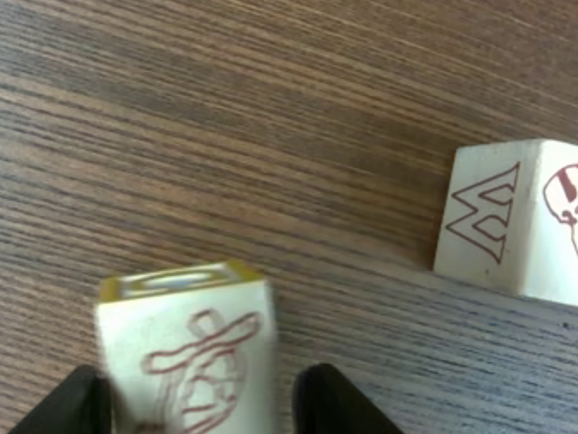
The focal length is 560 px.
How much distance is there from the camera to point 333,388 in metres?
0.084

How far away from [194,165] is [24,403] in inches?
2.54

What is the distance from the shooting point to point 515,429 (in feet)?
0.493

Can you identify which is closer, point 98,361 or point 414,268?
point 98,361

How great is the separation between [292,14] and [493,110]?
56mm

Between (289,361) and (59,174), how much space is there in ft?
0.223

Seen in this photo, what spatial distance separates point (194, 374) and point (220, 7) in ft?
0.266

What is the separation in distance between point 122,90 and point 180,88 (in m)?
0.013

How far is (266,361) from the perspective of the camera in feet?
0.320

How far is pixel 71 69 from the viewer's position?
11.6 centimetres

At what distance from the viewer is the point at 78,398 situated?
7.6 cm

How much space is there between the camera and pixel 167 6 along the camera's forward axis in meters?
0.122

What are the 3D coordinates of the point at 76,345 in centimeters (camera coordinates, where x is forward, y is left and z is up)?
(11.9, 4.7, -2.9)

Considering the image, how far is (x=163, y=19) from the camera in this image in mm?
122

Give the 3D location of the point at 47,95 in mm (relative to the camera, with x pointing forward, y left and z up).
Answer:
(115, 53, 27)

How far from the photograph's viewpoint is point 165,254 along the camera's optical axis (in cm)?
12.4

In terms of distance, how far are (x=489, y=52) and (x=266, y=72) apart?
0.058 metres

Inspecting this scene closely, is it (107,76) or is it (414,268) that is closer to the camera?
(107,76)

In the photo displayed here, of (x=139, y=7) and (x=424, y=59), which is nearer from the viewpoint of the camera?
(x=139, y=7)

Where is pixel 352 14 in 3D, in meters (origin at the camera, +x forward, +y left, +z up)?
(0.135, -0.015, 0.048)

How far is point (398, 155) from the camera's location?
13.9cm
